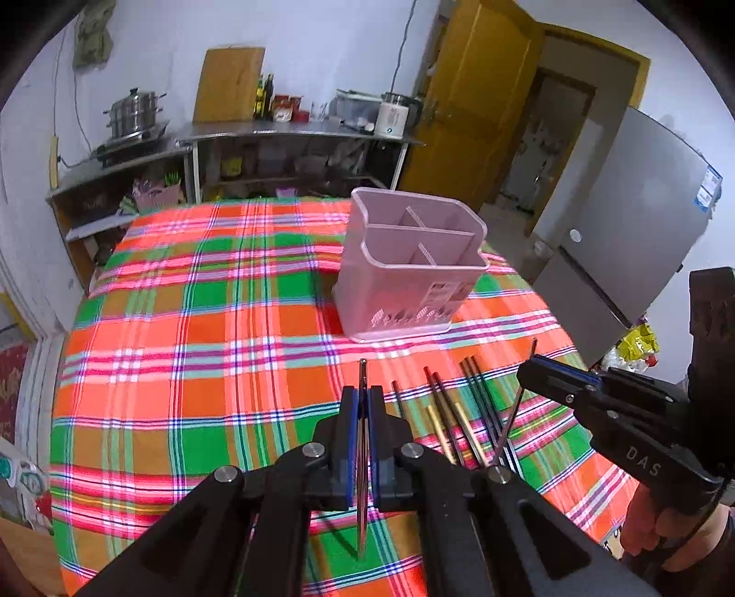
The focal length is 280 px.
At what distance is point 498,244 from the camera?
90.24 inches

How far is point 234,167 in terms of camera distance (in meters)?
1.220

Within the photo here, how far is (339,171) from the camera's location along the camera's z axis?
1.516 meters

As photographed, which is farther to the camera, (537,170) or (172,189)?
(537,170)

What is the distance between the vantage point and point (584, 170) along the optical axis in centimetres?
183.8

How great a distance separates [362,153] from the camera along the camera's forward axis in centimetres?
149.9

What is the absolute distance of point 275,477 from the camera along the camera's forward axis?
0.214 ft

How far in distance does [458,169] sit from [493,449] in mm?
1812

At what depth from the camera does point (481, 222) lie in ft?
0.976

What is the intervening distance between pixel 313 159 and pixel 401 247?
4.706 ft

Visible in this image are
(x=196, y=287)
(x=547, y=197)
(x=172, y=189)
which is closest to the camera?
(x=196, y=287)

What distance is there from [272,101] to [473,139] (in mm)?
1230

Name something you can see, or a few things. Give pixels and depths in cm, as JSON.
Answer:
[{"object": "plaid tablecloth", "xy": [207, 349], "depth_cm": 26.4}]

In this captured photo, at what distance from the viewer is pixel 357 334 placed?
31.9 cm

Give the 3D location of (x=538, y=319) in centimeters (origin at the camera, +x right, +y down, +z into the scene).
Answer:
(29.7, -0.3, 41.8)

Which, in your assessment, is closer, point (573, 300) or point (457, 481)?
point (457, 481)

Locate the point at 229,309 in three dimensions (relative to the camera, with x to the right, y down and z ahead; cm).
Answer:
(-15.7, -1.4, 30.2)

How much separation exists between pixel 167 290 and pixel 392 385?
0.301 metres
